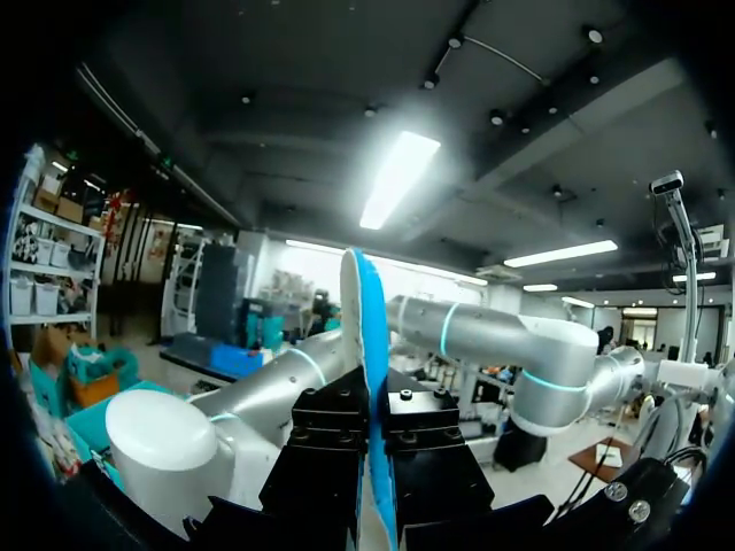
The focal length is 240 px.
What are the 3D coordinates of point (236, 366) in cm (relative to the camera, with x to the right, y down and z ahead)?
(-82.9, 50.4, 122.0)

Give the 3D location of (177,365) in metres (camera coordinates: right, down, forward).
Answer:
(-1.205, 0.508, 1.053)

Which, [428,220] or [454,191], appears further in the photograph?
[428,220]

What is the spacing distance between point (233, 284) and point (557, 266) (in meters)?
5.510

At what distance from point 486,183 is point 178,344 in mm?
2981

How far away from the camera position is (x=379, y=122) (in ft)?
6.839

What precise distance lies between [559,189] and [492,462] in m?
3.079

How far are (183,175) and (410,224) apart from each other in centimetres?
379.6

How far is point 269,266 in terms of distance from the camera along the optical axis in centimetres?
476.9

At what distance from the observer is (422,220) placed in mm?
3602

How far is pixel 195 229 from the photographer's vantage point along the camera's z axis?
3.704 metres

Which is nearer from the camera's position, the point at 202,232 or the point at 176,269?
the point at 176,269

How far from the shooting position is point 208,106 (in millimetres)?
1770

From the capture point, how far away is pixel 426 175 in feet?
8.984

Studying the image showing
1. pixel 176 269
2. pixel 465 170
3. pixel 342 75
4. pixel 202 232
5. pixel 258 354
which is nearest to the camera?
pixel 258 354

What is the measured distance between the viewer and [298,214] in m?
4.733

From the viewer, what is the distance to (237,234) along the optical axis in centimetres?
459.2

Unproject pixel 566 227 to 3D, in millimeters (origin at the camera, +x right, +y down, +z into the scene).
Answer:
(2750, -783, 2613)

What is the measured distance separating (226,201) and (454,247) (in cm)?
448.5

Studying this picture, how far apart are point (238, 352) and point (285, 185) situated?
3.255 metres

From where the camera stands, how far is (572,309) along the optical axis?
178.66 inches

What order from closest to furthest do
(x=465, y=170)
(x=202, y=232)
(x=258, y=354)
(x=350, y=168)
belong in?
(x=258, y=354), (x=465, y=170), (x=350, y=168), (x=202, y=232)
